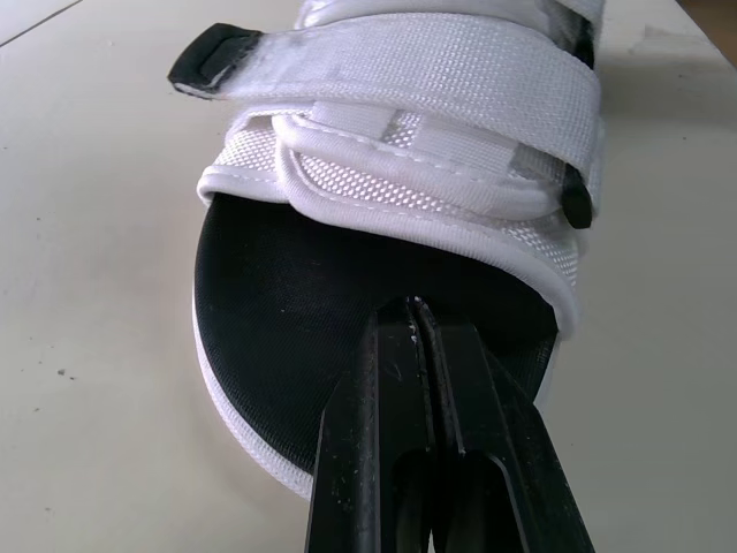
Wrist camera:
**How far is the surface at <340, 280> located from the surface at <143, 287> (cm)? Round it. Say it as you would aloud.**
Five centimetres.

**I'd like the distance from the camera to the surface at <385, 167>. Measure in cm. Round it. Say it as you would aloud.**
Nine centimetres.

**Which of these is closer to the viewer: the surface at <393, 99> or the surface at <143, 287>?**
The surface at <393, 99>.

